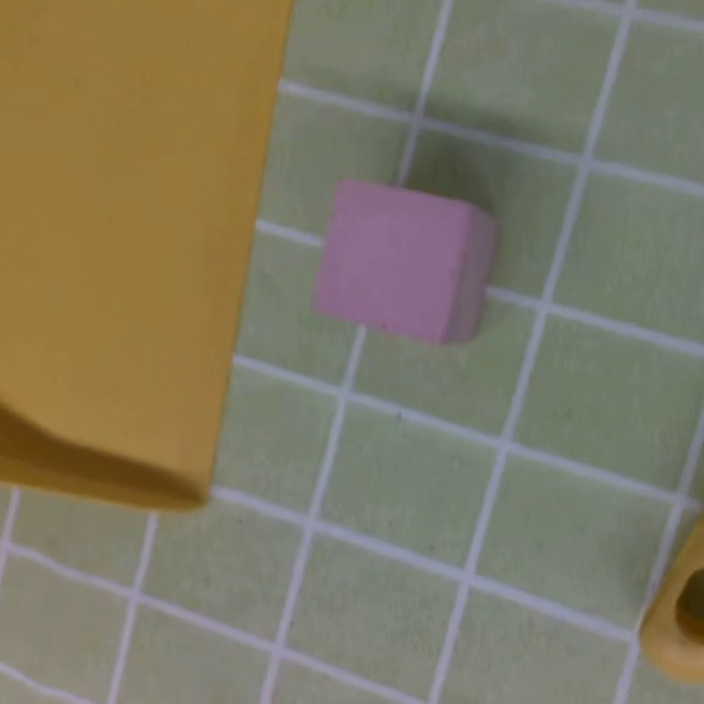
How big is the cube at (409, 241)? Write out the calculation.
True size ≈ 3.3 cm
Edges: (390, 332), (421, 192)
Size in pixels = sqrt((421 - 390)^2 + (332 - 192)^2) = 143 px
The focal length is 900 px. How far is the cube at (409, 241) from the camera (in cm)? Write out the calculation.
Depth = focal length * true size / size in pixels = 900 * 3.3 / 143 = 20.8 cm
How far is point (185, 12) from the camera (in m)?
0.256
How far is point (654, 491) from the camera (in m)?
0.239
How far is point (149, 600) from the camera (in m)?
0.272
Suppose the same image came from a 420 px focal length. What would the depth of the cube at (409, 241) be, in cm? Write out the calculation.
Depth = focal length * true size / size in pixels = 420 * 3.3 / 143 = 9.7 cm
